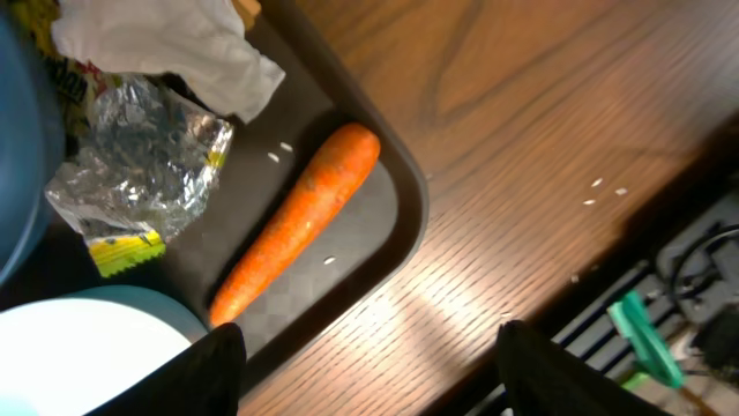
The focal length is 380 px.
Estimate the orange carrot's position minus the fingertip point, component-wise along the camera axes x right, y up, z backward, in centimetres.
(-1.3, 5.9, -9.4)
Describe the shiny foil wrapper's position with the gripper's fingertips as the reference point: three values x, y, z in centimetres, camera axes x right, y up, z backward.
(-10.9, 4.7, -7.8)
